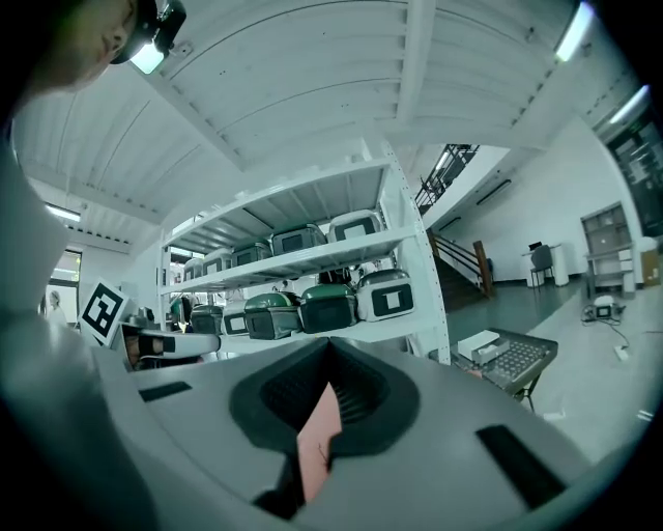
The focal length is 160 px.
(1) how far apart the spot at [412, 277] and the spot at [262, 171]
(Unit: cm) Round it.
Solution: around 191 centimeters
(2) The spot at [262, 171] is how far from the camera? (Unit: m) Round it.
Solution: around 1.63 meters
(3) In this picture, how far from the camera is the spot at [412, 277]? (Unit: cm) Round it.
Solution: around 87 centimeters
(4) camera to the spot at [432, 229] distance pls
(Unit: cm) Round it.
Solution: around 469 centimeters
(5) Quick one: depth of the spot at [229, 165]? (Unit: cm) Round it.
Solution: around 147 centimeters
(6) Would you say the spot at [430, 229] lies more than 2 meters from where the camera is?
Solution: yes
